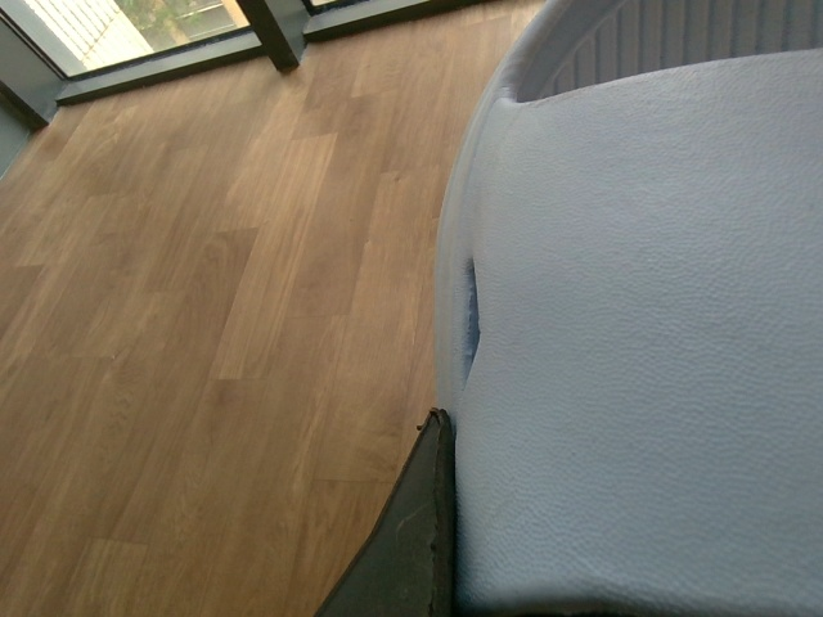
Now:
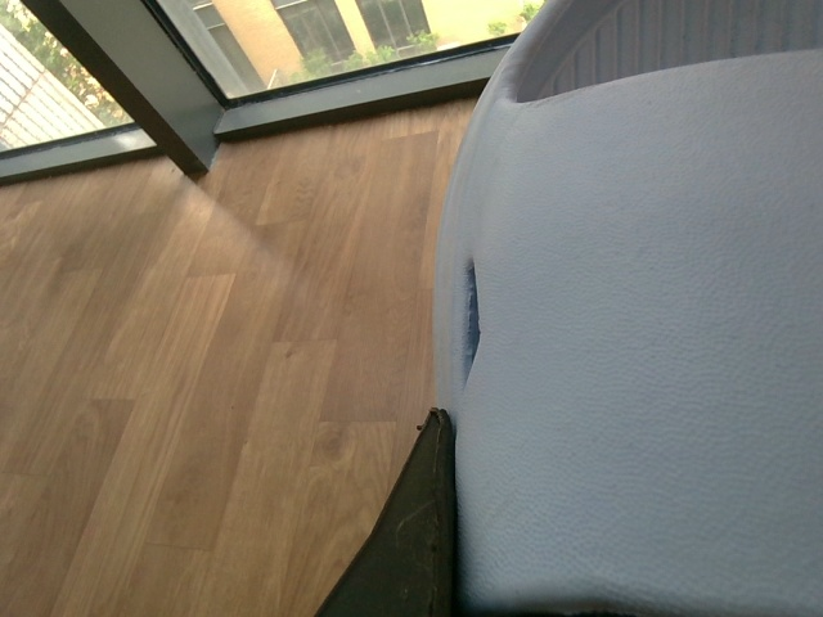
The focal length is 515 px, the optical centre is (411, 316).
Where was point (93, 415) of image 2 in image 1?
out of view
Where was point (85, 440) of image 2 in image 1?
out of view
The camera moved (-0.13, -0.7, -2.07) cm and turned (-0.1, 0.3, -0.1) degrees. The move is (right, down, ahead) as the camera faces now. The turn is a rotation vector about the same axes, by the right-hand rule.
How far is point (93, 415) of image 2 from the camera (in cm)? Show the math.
Same point in image 1: out of view, so can't triangulate
Estimated depth: about 6.3 cm
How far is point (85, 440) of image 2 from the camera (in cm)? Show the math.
Same point in image 1: out of view, so can't triangulate
Estimated depth: about 6.1 cm
